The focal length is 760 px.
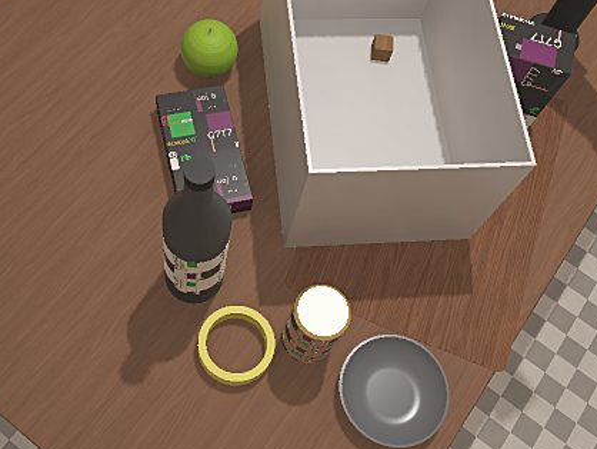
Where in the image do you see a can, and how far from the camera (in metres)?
(316, 323), 0.861 metres

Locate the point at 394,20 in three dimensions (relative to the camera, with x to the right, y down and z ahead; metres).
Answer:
(0.152, -0.321, 1.199)

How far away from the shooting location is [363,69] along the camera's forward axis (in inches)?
45.42

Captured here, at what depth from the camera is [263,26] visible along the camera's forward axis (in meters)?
1.127

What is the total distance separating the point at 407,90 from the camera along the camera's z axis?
1.149 meters

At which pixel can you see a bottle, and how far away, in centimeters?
[196,235], 79.1 centimeters

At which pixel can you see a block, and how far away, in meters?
(382, 47), 1.140 meters

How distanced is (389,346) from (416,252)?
0.476 feet

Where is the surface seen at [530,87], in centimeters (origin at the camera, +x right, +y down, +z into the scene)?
(31.0, -18.3, 103.0)

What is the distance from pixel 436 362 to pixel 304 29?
0.540m

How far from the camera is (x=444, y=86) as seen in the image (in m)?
1.118

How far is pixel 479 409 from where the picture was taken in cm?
176.7

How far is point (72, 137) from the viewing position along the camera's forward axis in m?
1.044

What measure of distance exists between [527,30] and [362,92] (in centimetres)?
25.0

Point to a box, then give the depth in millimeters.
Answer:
[207, 136], 1033 millimeters

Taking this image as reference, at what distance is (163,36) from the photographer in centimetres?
113.2

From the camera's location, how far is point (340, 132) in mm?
1104
